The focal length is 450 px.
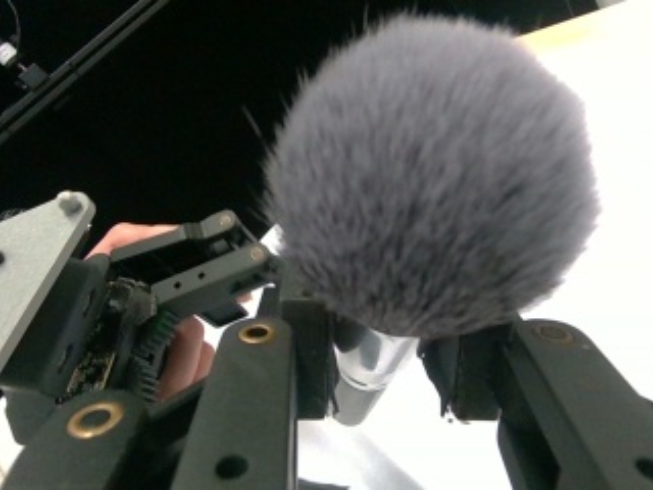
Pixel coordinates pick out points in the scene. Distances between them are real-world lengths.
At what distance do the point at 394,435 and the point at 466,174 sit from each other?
204mm

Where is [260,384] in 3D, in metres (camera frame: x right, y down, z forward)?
(-0.009, 0.019, 0.061)

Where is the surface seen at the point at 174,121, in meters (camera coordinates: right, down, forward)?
(-0.348, -0.283, 1.021)

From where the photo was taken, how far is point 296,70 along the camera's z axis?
1136 mm

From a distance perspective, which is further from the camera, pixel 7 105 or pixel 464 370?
pixel 7 105

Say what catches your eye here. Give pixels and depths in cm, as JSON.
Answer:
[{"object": "makeup brush", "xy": [433, 172], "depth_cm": 4.7}]

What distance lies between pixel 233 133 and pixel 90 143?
12.32 inches

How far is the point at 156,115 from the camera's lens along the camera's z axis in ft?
3.287

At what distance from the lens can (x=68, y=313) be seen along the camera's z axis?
16.2cm

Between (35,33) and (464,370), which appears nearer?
(464,370)

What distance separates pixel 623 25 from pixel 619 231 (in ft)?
0.830

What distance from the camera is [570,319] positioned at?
20.1 centimetres

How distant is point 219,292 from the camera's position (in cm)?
17.7

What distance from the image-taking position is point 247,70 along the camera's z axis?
42.57 inches

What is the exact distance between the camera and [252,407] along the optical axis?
5.7 cm

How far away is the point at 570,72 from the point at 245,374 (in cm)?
37.9

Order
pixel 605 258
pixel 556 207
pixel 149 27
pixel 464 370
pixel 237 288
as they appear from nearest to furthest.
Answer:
pixel 556 207
pixel 464 370
pixel 237 288
pixel 605 258
pixel 149 27

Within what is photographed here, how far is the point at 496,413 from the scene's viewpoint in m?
0.080
